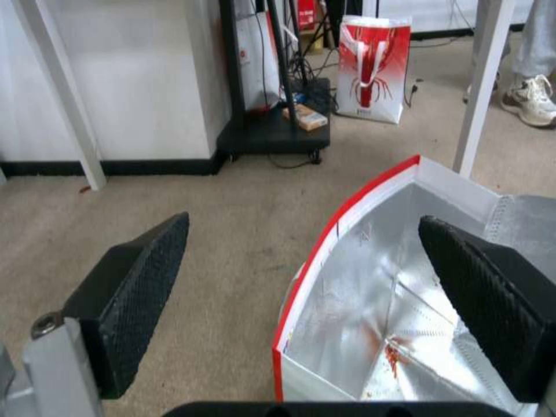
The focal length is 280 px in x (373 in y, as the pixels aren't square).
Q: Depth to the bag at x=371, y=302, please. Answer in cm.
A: 38.9
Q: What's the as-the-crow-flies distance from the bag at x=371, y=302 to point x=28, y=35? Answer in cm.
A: 103.4
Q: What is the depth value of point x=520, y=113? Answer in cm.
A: 114.4
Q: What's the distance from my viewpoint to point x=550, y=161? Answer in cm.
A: 88.3
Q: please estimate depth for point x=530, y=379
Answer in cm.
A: 7.2
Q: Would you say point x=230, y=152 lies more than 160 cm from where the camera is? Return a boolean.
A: false
